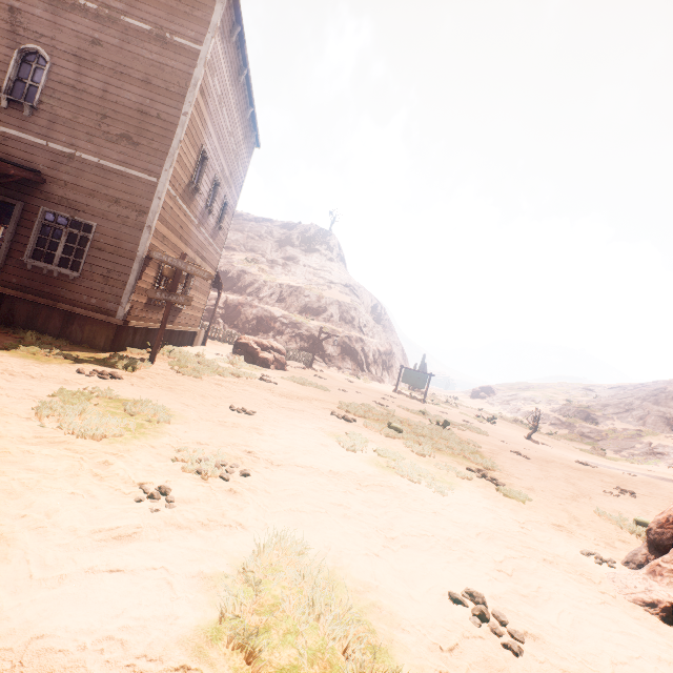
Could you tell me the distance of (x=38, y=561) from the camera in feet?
7.32

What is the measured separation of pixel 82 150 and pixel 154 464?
958 centimetres

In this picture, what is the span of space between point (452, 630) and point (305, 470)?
9.61 ft

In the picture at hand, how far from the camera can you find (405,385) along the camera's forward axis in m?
35.3

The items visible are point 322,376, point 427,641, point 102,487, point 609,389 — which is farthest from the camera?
point 609,389

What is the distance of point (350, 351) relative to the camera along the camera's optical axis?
28.7 meters

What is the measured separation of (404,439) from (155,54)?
509 inches

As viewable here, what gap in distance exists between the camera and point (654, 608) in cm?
385

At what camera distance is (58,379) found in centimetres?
599

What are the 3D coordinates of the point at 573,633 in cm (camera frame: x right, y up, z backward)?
(220, -276, -313)

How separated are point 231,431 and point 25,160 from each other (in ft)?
31.1

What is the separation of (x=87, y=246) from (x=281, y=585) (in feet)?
32.8

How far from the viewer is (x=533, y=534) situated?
527cm

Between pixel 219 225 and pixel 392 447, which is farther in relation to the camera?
pixel 219 225

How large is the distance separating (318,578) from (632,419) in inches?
1523

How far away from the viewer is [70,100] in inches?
357

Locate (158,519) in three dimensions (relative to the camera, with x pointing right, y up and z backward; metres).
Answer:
(-1.58, -1.63, -2.99)

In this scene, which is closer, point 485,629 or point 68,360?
point 485,629

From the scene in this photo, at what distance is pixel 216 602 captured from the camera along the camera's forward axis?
2311 millimetres

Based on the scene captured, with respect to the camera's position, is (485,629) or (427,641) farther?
(485,629)

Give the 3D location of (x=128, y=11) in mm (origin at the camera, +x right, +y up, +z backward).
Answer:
(-5738, 8992, -9297)

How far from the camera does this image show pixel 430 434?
439 inches

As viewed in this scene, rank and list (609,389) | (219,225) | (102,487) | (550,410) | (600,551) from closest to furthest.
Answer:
(102,487), (600,551), (219,225), (550,410), (609,389)
